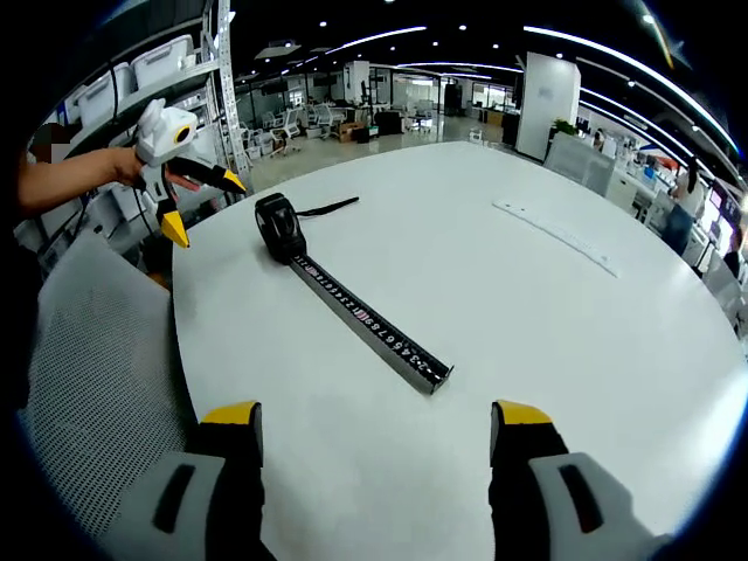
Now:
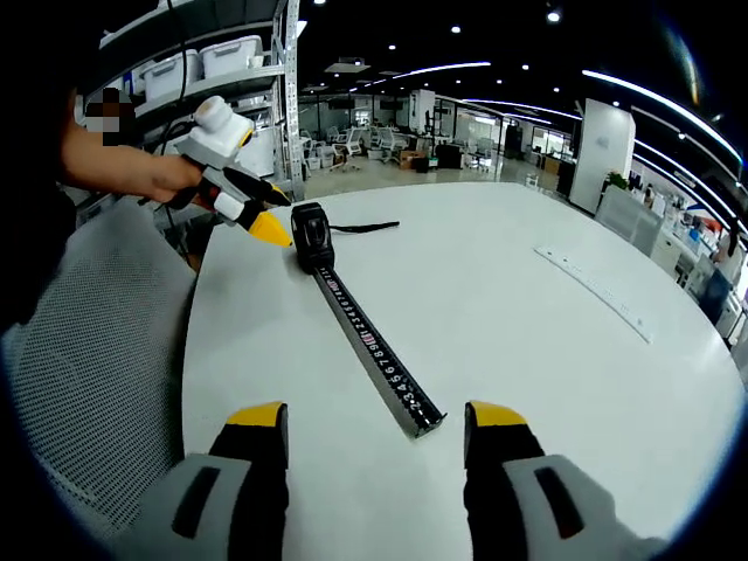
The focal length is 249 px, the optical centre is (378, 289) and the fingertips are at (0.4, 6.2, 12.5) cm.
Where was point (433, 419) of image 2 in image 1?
[442, 374]
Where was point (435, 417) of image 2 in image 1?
[443, 372]
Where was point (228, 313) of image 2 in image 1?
[213, 322]
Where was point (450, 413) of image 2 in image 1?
[453, 366]
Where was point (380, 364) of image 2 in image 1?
[380, 335]
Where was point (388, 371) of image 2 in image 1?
[389, 340]
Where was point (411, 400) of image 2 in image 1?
[418, 361]
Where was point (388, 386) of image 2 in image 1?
[393, 353]
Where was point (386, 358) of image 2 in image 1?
[383, 329]
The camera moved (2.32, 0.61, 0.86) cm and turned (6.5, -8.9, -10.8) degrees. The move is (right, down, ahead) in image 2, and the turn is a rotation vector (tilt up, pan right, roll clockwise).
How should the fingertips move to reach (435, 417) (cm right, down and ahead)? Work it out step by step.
Match in image 1: (443, 372)
Lens distortion: too large to triangulate
Estimated depth: about 16.6 cm
Right of the camera: about 4.3 cm
Down from the camera: about 9.7 cm
From the fingertips = (right, down, depth) - fingertips = (4.3, 9.7, 16.6) - (0.4, 6.2, 12.5) = (3.9, 3.5, 4.1) cm
If I closed now, would that point be between the fingertips? no
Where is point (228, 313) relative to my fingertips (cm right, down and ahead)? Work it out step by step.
Match in image 1: (213, 322)
Lens distortion: too large to triangulate
Estimated depth: about 27.3 cm
Right of the camera: about -19.0 cm
Down from the camera: about 3.1 cm
From the fingertips = (right, down, depth) - fingertips = (-19.0, 3.1, 27.3) - (0.4, 6.2, 12.5) = (-19.4, -3.1, 14.8) cm
If I closed now, would that point be between the fingertips? no
